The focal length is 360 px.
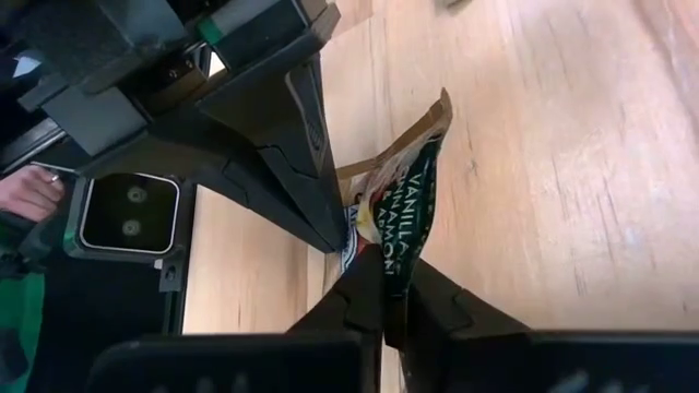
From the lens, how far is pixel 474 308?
6.6 cm

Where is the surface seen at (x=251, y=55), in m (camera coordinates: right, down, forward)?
(-0.030, -0.040, 0.100)

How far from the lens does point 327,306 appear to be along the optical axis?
6.7cm

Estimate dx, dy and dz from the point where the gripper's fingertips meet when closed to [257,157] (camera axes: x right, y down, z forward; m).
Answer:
(-0.046, -0.032, 0.017)

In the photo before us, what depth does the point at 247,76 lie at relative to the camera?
0.101 metres

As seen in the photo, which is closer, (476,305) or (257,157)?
(476,305)

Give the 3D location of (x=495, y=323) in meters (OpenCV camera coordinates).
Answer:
(0.024, 0.022, 0.061)

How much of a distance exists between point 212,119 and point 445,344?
0.097 metres

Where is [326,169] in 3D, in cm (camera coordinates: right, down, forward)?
(-1.1, -1.0, 13.4)

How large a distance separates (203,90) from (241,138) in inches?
0.78

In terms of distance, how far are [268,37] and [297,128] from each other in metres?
0.030

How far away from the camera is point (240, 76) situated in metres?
0.101

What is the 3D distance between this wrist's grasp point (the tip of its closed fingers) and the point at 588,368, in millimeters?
75

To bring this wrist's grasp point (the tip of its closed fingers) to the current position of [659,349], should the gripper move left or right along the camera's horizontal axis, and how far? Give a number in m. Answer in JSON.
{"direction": "right", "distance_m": 0.020}

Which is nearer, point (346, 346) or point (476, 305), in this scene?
point (346, 346)

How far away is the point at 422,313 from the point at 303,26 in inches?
3.16

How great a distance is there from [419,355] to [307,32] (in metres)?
0.086

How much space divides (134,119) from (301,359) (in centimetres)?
9.4

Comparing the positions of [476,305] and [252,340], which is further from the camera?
[476,305]

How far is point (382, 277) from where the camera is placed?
0.277 feet

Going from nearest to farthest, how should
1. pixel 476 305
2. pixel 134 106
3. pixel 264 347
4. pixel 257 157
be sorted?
1. pixel 264 347
2. pixel 476 305
3. pixel 134 106
4. pixel 257 157

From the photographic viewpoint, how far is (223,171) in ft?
0.398

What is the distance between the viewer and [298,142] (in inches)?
4.79

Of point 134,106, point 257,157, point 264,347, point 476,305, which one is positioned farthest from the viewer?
point 257,157

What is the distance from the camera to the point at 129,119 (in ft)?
0.325

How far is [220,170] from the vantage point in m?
0.121
